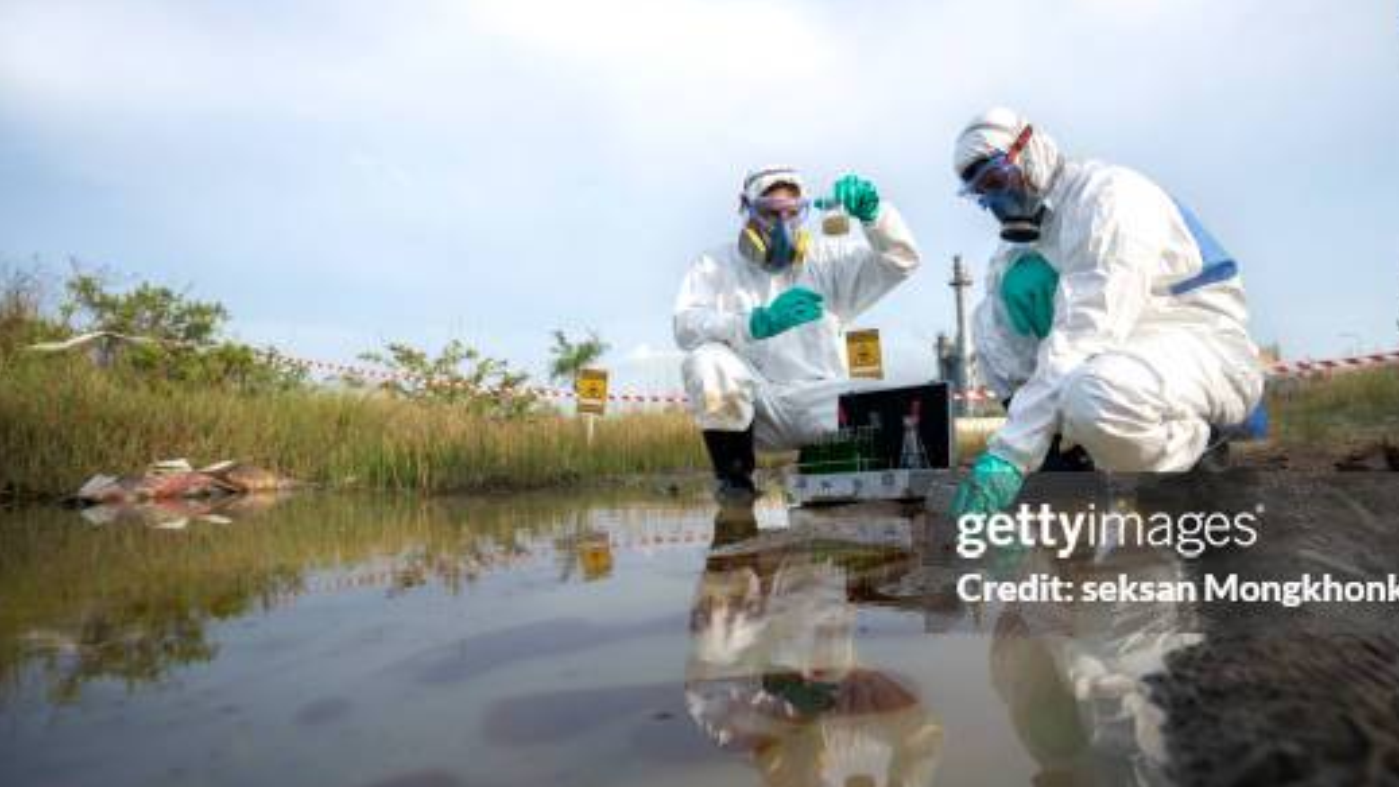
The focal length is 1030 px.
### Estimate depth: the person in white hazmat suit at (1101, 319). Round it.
Approx. 2.4 m.

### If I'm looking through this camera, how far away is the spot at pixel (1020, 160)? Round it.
Approx. 2.8 m.

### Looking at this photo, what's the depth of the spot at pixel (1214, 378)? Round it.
Approx. 2.6 m.

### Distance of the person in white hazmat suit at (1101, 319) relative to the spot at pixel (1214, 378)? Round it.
Approx. 0.4 m.

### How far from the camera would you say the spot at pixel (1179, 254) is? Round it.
Approx. 2.7 m.

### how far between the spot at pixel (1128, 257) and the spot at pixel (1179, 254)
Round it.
Approx. 0.3 m.

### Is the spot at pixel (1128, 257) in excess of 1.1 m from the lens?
Yes.

